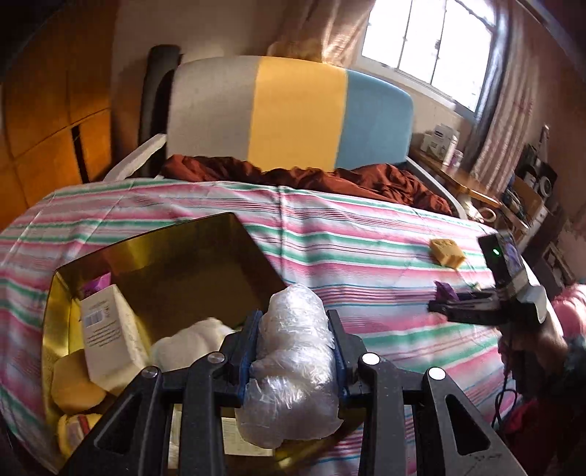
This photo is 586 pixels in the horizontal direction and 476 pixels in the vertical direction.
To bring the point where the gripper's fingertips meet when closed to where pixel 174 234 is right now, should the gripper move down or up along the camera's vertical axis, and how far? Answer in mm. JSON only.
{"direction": "up", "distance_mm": 63}

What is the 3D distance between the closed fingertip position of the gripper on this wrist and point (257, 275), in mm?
145

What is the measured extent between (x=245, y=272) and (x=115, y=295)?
6.33 inches

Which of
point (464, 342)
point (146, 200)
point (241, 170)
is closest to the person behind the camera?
point (464, 342)

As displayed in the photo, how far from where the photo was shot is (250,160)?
0.89 metres

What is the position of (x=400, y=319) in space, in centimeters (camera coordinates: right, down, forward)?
(14.3, 8.3, 26.2)

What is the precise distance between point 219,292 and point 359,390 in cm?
21.9

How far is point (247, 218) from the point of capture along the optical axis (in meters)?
0.36

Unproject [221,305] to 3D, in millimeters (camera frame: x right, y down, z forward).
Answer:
(-79, 56, 243)

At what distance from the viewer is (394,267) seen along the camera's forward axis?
13.20 inches

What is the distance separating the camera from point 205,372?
67mm

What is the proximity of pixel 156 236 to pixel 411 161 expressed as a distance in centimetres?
112.9

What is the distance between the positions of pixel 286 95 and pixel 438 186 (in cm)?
73.1

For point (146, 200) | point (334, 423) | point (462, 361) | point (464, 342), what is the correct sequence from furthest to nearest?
point (146, 200), point (464, 342), point (462, 361), point (334, 423)

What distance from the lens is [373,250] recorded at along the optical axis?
0.36m

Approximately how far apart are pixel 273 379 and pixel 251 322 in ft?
0.11

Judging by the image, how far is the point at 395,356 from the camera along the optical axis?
22.1 centimetres

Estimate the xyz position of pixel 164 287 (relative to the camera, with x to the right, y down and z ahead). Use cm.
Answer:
(-15.8, 3.8, 24.5)

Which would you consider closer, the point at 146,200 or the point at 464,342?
the point at 464,342

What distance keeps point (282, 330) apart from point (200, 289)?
18.6cm

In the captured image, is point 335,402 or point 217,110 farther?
point 217,110

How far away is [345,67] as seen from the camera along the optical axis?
84.1 cm

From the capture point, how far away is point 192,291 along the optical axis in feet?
0.82

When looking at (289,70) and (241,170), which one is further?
(289,70)

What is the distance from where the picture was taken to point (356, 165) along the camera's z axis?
938 millimetres

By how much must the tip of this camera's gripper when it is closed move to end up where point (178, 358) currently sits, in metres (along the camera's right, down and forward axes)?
(-0.090, 0.047, 0.020)

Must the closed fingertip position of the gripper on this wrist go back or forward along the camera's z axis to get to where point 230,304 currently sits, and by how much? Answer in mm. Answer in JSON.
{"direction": "forward", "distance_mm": 116}
